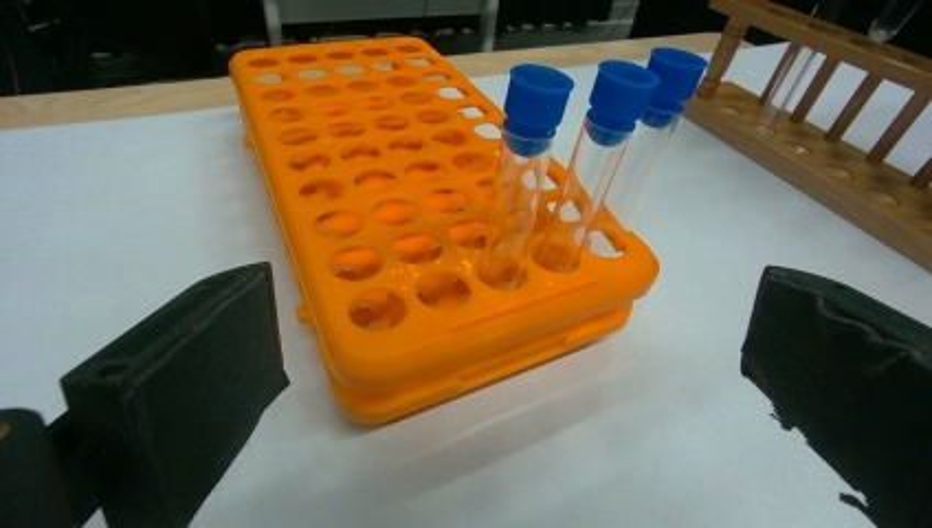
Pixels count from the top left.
Q1. If the blue cap located at (539, 84) stays put, does the wooden tube rack located at (882, 196) need a nudge closer to the camera or farther from the camera to meet it?
[1] farther
[2] closer
A1. 2

Q2. In the picture, would the orange rack located at (374, 130) be moved right or left to get to the wooden tube rack located at (882, 196)?
[1] left
[2] right
A2. 2

Q3. Choose right or left: where is the wooden tube rack located at (882, 196) relative to the blue cap located at (539, 84) in the photo?
[1] right
[2] left
A3. 1

Q4. Destination is the blue cap located at (539, 84). Moving the orange rack located at (374, 130) there: closer to the camera or farther from the camera?
[1] closer
[2] farther
A4. 1

Q5. Compared with 32 mm, is the blue cap located at (539, 84) narrower?
[1] No
[2] Yes
A5. 2

